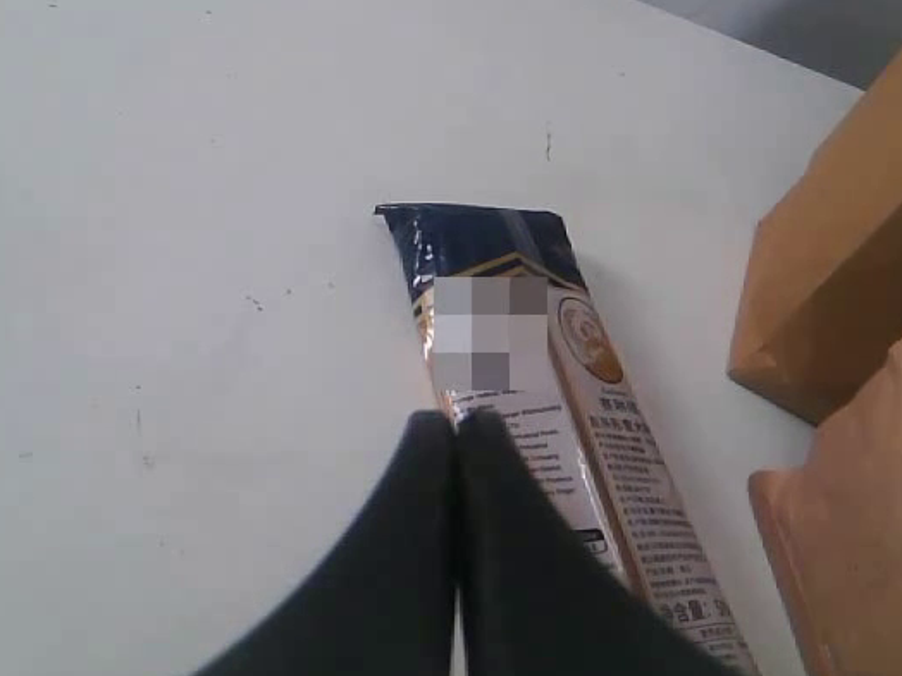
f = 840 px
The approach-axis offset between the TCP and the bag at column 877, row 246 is 21.9cm.
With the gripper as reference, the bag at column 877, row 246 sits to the right.
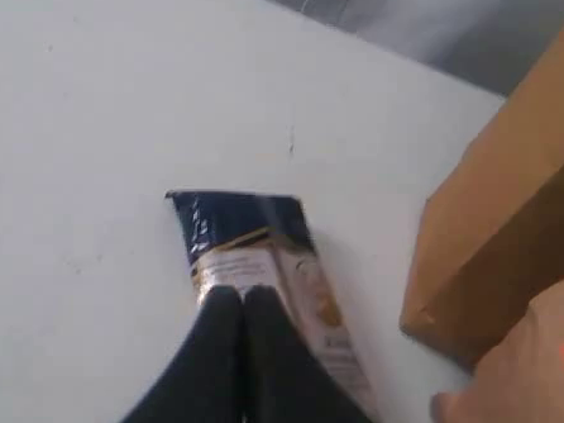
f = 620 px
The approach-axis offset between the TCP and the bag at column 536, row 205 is 20.0cm.
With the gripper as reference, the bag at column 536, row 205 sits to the right.
